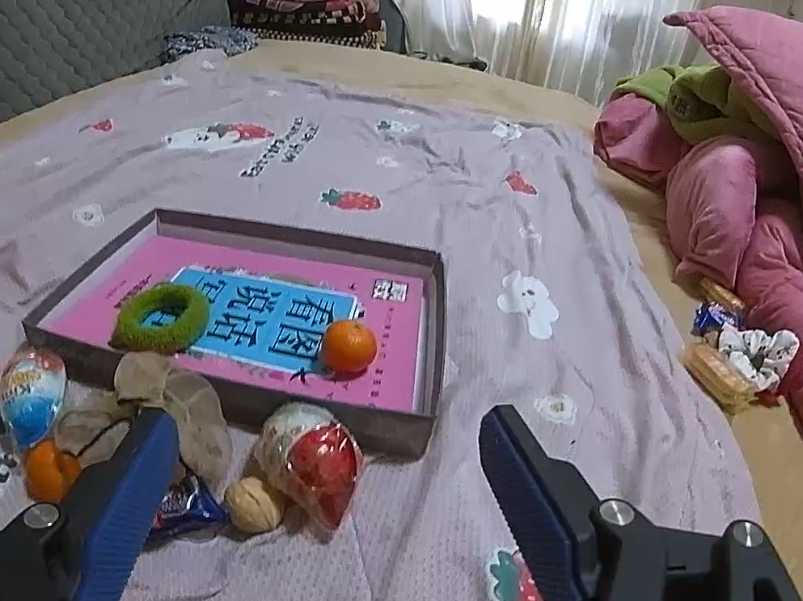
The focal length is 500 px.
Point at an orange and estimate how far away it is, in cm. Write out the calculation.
Position in the image: (348, 350)
Edges: (321, 347), (377, 347)
Apparent span = 377 - 321 = 56 px
Real span ≈ 3.9 cm
Distance from the camera = focal length · real span / apparent span = 500 · 3.9 / 56 = 34.8 cm
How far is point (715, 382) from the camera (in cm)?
36.3
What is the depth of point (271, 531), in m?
0.248
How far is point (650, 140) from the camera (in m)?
0.837
